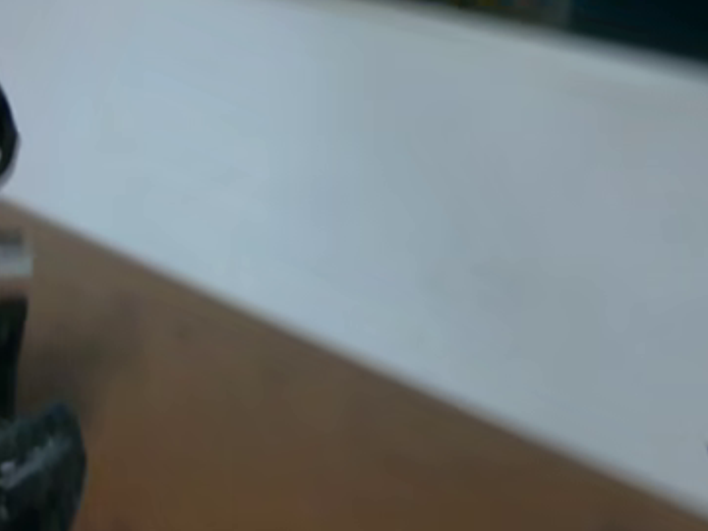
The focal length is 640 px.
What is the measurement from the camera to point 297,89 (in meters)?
0.684

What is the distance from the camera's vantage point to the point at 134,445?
47.6 cm

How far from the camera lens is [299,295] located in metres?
0.725

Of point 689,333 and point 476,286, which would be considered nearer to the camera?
point 689,333

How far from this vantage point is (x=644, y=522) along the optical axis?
1.727ft

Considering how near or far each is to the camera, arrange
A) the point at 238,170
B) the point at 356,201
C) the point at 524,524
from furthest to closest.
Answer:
the point at 238,170 > the point at 356,201 > the point at 524,524

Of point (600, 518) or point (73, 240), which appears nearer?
point (600, 518)

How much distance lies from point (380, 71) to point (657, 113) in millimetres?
267

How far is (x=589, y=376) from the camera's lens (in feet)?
1.961

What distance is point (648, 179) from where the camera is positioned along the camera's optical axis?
21.51 inches

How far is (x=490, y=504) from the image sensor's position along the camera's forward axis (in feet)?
1.661

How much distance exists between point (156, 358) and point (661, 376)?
1.512 ft

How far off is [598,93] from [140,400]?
47.1cm

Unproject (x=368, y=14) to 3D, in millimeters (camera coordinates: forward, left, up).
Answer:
(635, -15, 255)

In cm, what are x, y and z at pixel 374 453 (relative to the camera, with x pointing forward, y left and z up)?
(53.5, -1.8, -15.4)

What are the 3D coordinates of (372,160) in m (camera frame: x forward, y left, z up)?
(0.658, -0.020, 0.110)

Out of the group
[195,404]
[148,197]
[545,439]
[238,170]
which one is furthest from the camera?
[148,197]

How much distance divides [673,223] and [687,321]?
0.089 meters

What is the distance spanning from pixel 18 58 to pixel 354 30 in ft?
1.647

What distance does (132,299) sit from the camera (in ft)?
2.299

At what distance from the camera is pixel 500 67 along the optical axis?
0.586 m

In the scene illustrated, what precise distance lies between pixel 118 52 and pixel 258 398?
0.481 m

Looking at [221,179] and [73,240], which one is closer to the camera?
[221,179]
